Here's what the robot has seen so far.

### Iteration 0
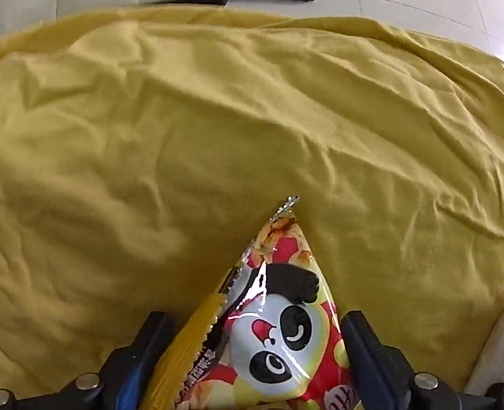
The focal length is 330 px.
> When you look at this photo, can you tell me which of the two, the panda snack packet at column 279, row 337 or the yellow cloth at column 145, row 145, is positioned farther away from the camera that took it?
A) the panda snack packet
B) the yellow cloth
B
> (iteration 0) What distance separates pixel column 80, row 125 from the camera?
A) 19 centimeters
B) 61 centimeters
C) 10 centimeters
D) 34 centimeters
C

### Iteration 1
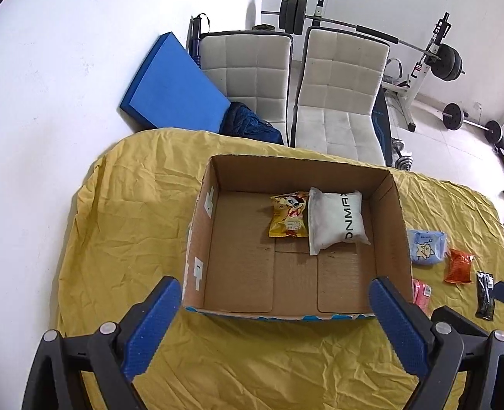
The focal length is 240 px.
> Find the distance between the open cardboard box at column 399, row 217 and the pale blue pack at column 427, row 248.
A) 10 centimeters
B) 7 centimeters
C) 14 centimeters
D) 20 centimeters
C
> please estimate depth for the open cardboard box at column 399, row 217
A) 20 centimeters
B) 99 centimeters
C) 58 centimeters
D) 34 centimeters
D
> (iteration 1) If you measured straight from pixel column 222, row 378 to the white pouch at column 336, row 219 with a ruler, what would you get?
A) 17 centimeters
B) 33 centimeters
B
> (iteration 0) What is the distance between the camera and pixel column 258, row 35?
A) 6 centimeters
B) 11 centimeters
B
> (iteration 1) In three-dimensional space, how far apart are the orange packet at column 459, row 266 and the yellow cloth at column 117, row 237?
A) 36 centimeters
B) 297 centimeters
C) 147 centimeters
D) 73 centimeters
D
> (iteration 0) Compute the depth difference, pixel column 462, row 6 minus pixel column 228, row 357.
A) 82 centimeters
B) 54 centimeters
A
